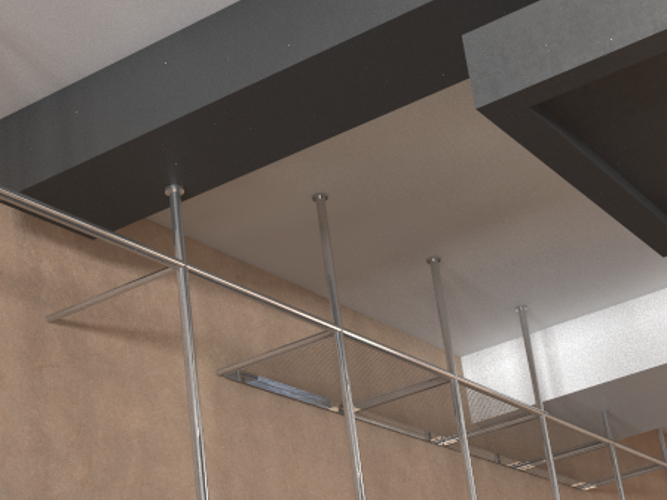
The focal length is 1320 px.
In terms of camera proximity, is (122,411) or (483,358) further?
(483,358)

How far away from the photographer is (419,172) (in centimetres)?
325

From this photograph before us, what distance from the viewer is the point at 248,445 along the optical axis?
3.33 m

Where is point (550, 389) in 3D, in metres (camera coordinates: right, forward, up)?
(0.72, 4.31, -0.46)

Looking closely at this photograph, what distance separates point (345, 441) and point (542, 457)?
112 centimetres

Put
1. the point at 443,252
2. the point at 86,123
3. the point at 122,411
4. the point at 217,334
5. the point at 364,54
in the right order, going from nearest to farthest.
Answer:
1. the point at 364,54
2. the point at 86,123
3. the point at 122,411
4. the point at 217,334
5. the point at 443,252

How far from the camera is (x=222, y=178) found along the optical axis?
2768 mm

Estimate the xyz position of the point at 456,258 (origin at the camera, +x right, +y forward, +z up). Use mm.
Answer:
(353, 3760, -25)

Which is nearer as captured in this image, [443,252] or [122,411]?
[122,411]

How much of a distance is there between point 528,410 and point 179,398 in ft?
4.05

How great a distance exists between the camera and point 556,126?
6.37 ft

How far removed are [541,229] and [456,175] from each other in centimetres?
47

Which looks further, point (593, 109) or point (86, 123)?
point (86, 123)

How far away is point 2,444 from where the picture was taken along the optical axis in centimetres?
266

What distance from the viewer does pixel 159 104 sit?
8.43ft

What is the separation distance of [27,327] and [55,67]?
55 cm

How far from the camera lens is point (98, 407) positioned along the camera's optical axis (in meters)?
2.92

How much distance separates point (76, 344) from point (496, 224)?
1220 mm

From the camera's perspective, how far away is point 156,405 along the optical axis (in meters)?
3.09

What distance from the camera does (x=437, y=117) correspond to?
3011 mm

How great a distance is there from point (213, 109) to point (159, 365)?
0.85 m

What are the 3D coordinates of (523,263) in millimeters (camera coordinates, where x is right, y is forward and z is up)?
(559, 3850, -39)

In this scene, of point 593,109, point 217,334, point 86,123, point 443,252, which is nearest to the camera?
point 593,109
